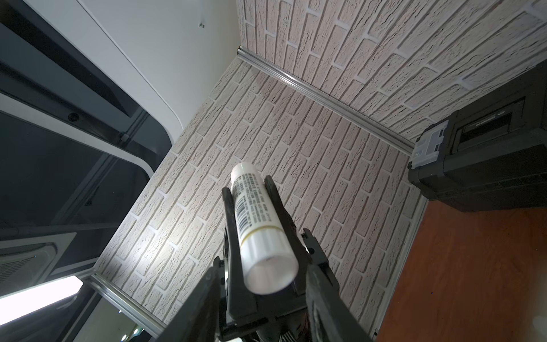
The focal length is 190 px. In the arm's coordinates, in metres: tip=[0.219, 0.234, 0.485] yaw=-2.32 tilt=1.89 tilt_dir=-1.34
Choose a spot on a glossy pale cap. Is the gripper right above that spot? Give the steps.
Glossy pale cap: at (270, 266)
Spot straight below the gripper: (270, 280)
Gap right in the image ≈ 0.007 m
Gap up in the image ≈ -0.011 m (measured parallel to the ground, though from here the point appears above the landing spot)
Image right, in the arm's axes = (cos(yaw), sin(yaw)) = (cos(-2.32), sin(-2.32)) = (-0.681, -0.732)
Image up, in the arm's axes = (-sin(yaw), cos(yaw)) = (0.732, -0.681)
Move = gap right · image right + gap up · image up = 0.007 · (-0.681, -0.732) + (-0.011) · (0.732, -0.681) = (-0.013, 0.002) m
New position = tip + move = (0.219, 0.234) + (-0.013, 0.002) = (0.206, 0.236) m
Distance to move = √((-0.013)² + 0.002²) = 0.013 m
Lined up (within 0.02 m)? 0.013 < 0.02, so yes
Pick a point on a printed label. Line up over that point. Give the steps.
Printed label: at (251, 204)
Spot straight below the gripper: (270, 280)
Gap right in the image ≈ 0.024 m (measured parallel to the ground, though from here the point appears left of the landing spot)
Gap up in the image ≈ 0.012 m
Image right, in the arm's axes = (cos(yaw), sin(yaw)) = (cos(-2.32), sin(-2.32)) = (-0.681, -0.732)
Image up, in the arm's axes = (-sin(yaw), cos(yaw)) = (0.732, -0.681)
Move = gap right · image right + gap up · image up = 0.024 · (-0.681, -0.732) + 0.012 · (0.732, -0.681) = (-0.008, -0.026) m
New position = tip + move = (0.219, 0.234) + (-0.008, -0.026) = (0.211, 0.208) m
Distance to move = √((-0.008)² + (-0.026)²) = 0.027 m
Lined up before the move (within 0.02 m)? 0.027 ≥ 0.02, so no
